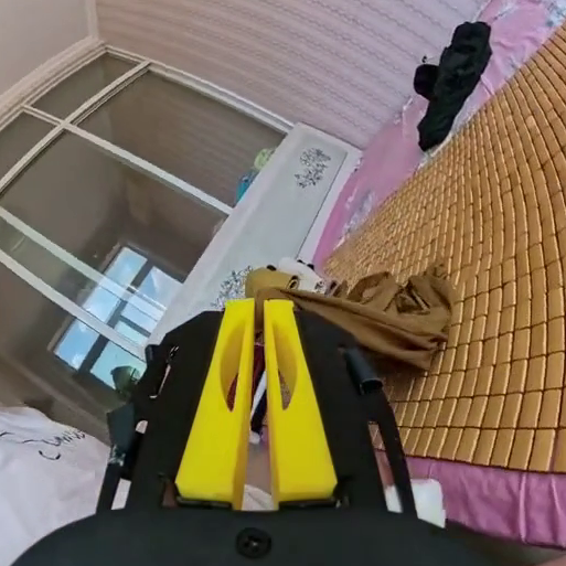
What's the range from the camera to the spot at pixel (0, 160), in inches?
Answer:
56 inches
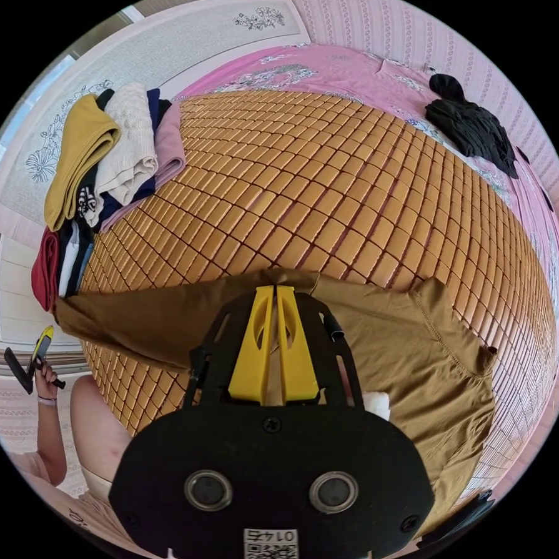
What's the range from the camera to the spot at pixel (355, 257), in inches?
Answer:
7 inches
